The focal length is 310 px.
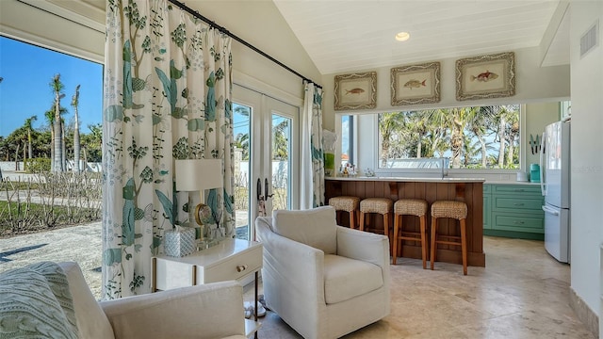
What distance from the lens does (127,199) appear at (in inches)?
68.1

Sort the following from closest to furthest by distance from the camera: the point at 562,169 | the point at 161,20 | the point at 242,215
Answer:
1. the point at 161,20
2. the point at 242,215
3. the point at 562,169

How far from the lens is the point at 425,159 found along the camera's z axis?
618 centimetres

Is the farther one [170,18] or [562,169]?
[562,169]

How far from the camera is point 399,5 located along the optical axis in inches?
131

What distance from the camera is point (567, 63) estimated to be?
11.7 feet

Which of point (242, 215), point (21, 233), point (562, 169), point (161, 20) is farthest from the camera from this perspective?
point (562, 169)

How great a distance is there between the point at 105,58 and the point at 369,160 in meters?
5.57

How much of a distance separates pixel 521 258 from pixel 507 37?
275 centimetres

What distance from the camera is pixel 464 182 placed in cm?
371

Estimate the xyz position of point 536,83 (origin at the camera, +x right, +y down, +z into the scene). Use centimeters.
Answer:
(279, -102, 369)

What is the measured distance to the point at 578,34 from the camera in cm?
236

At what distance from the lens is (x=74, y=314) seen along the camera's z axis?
93 centimetres

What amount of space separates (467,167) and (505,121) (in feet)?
3.34

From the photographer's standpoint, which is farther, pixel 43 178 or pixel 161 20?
pixel 161 20

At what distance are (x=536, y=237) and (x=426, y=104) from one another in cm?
295

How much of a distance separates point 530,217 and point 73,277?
5.90 m

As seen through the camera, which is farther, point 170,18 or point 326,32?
point 326,32

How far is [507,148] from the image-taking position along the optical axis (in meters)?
5.64

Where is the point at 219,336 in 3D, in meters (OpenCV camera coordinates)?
(-0.34, 0.69, 1.29)

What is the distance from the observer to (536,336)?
2146 mm

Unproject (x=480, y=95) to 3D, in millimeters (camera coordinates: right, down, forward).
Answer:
(2249, -932, 3918)

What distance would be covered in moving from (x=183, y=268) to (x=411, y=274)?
262 cm
